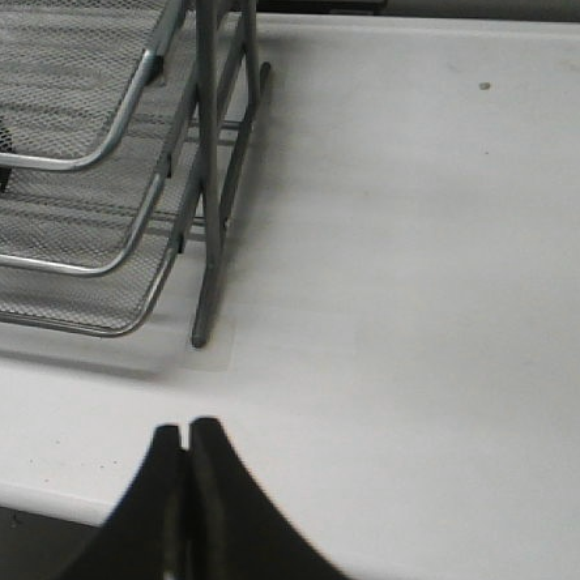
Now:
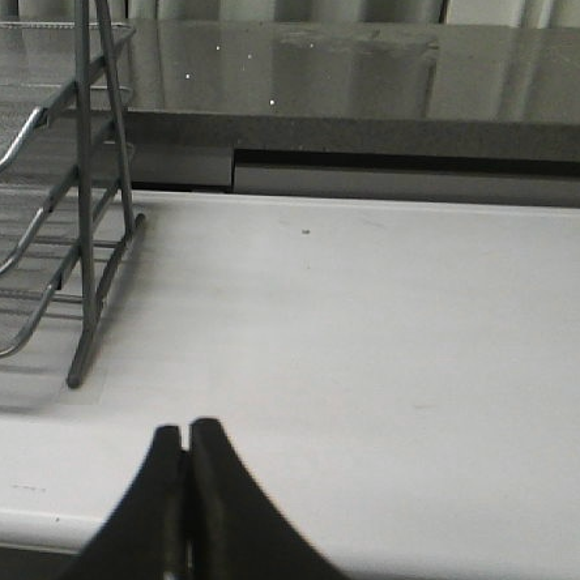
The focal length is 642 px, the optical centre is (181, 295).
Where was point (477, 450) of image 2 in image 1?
out of view
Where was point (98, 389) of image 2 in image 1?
[227, 350]
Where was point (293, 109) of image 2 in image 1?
out of view
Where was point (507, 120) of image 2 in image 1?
out of view
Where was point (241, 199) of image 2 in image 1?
[395, 25]
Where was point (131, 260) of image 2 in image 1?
[256, 141]
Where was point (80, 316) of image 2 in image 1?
[201, 240]
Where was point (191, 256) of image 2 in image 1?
[331, 133]
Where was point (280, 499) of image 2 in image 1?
[441, 522]
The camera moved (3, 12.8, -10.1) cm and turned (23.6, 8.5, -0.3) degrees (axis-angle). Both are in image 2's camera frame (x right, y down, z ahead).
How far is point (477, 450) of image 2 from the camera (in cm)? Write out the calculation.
In image 1: out of view, so can't triangulate
Depth ≈ 41.2 cm
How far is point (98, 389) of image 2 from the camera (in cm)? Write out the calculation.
In image 1: (227, 350)
Lens distortion: small
With the camera's turn undone = (227, 350) rotated by (-23.6, -8.5, 0.3) degrees = (129, 644)
Disparity in y = 644 - 389 = 255 px
Pixels from centre = 644 - 295 = 349 px
Depth = (focal length * move down - pixels from centre * move ahead) / disparity = (642 * 12.8 - 349 * (-10.1)) / 255 = (8217.6 - (-3524.9)) / 255 = 11742.5 / 255 = 46.0 cm
